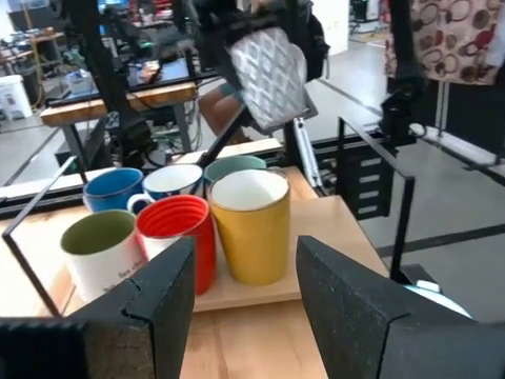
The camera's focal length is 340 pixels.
In this image, the blue mug near (104, 185) sits on the gripper's left.
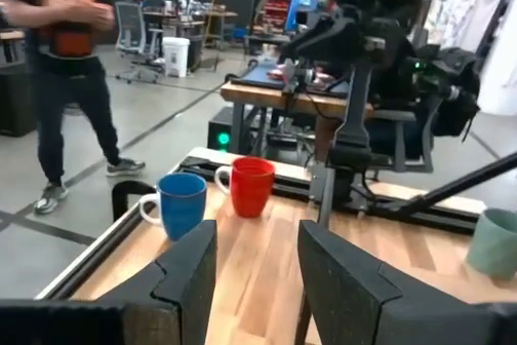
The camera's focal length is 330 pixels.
In this image, the blue mug near (181, 196) sits on the gripper's left.
